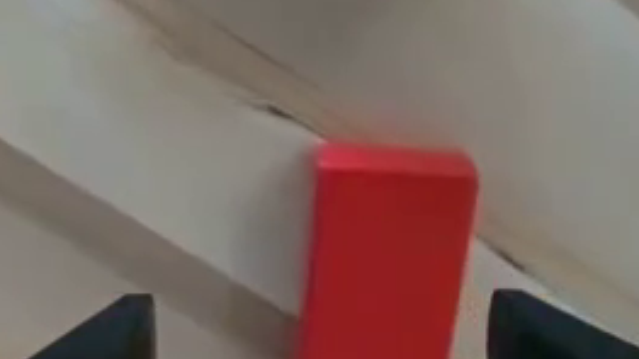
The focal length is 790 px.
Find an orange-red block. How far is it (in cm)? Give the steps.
Position in the image: (394, 190)
Endpoints: (306, 289), (456, 304)
Size in pixels = sqrt((456 - 306)^2 + (304 - 289)^2) = 151 px
Real size: about 2.9 cm
Depth = focal length * real size / size in pixels = 790 * 2.9 / 151 = 15.2 cm
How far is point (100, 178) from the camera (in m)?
0.161
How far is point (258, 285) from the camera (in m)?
0.168
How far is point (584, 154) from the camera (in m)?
0.157
